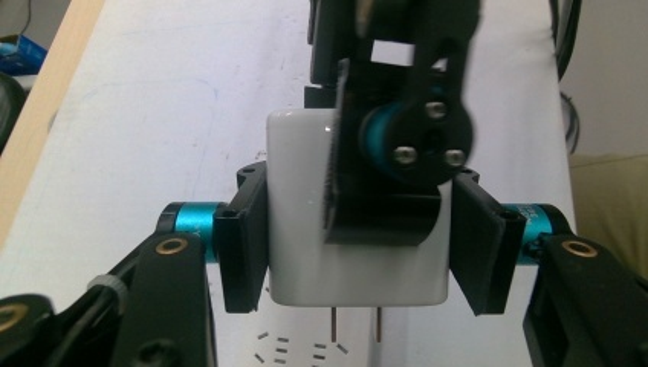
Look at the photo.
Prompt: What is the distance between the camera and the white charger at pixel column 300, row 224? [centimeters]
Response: 8.9 cm

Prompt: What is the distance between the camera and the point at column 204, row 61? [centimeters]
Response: 36.2 cm

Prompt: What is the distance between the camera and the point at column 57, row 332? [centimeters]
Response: 5.5 cm

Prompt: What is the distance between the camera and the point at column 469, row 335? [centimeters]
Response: 21.4 cm

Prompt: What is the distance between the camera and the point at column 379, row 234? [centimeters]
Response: 8.0 cm

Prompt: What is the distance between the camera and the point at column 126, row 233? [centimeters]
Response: 30.2 cm

